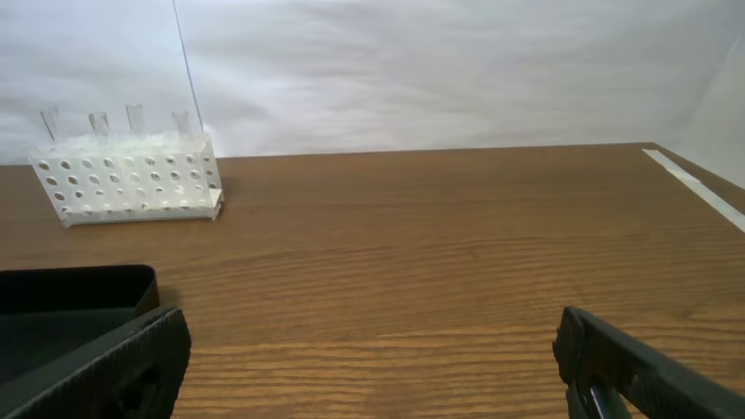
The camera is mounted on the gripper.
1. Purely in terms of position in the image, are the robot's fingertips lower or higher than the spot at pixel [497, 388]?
Higher
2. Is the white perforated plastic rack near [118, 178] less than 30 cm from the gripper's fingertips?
No
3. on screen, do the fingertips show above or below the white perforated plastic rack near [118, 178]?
Below
